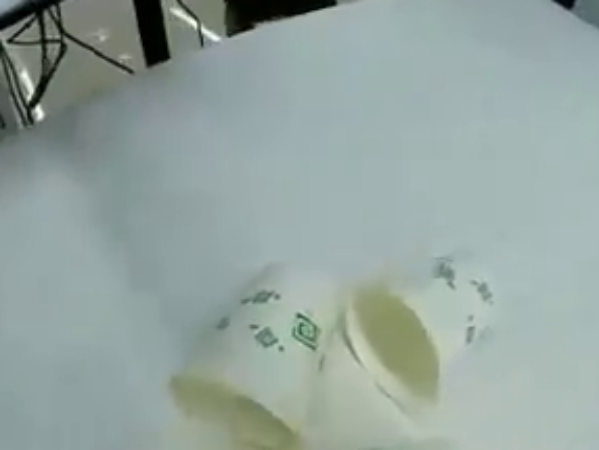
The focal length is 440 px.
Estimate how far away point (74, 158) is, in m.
0.371
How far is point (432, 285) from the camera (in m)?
0.217
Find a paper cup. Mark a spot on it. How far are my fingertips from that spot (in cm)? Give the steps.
Where the fingertips would meet: pixel (301, 437), depth ≈ 12.8 cm
Paper cup: pixel (250, 381), depth ≈ 18.6 cm
Forward = object depth − fingertip depth = 18.6 − 12.8 = 5.8 cm
Right of the fingertips ≈ -1.8 cm
Down from the fingertips ≈ -0.1 cm
Distance = √(forward² + right² + down²) = √(5.8² + (-1.8)² + (-0.1)²) = 6.1 cm
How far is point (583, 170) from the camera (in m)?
0.365
